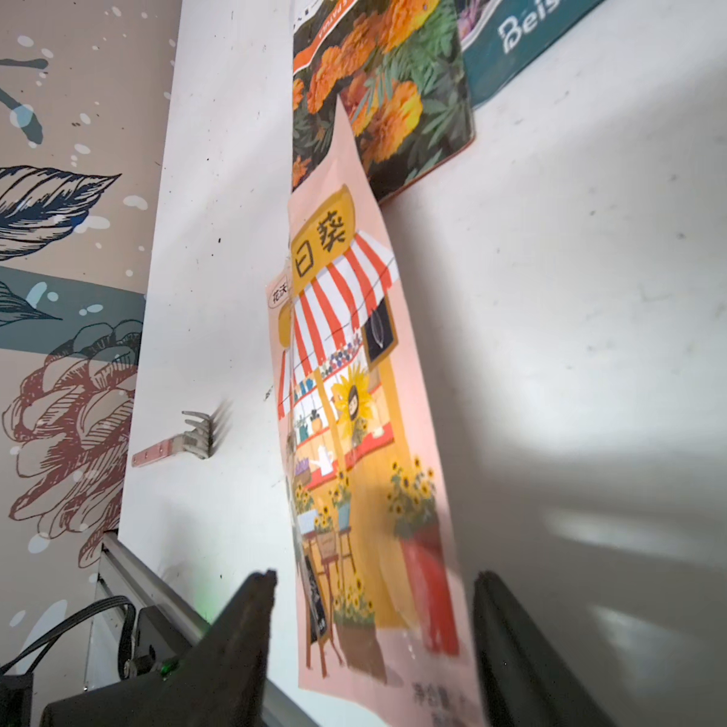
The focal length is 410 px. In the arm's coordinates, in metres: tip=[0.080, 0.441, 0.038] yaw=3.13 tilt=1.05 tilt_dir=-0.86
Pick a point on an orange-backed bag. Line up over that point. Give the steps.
Orange-backed bag: pixel (375, 541)
Going straight down, the gripper lands at: (394, 586)
Offset right in the picture ≈ -0.008 m
Offset up in the picture ≈ 0.009 m
Picture right, in the arm's axes = (cos(yaw), sin(yaw)) = (cos(3.13), sin(3.13)) = (-1.000, 0.012)
Picture up, in the arm's axes = (-sin(yaw), cos(yaw)) = (-0.012, -1.000)
Move = offset right · picture right + offset up · picture up = -0.008 · (-1.000, 0.012) + 0.009 · (-0.012, -1.000) = (0.008, -0.009) m
Target = tip + move = (0.080, 0.441) + (0.008, -0.009) = (0.088, 0.432) m
Length of the move = √(0.008² + (-0.009)²) = 0.012 m
Lined up before moving (within 0.02 m)? 0.012 < 0.02, so yes
